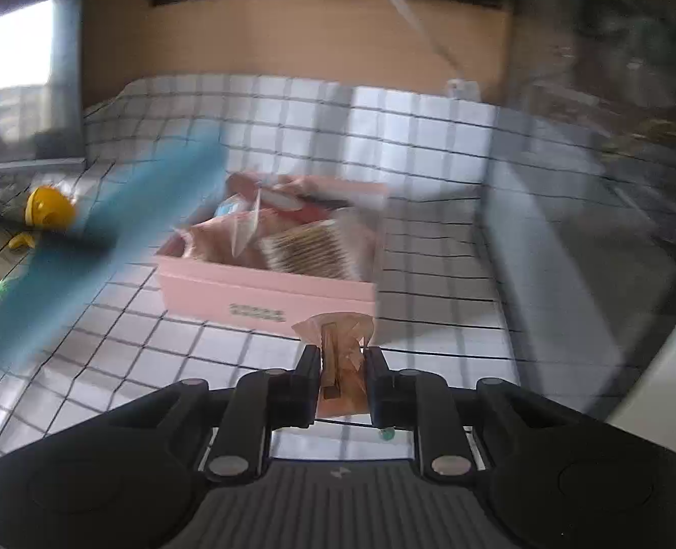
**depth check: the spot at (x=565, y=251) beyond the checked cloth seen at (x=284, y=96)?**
No

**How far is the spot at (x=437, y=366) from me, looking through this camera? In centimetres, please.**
31.5 cm

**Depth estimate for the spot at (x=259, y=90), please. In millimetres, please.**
473 mm

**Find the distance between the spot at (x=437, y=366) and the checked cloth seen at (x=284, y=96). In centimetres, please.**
38.4 cm

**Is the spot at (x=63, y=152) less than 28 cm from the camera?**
No

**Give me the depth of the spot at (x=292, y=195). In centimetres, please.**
40.6 cm

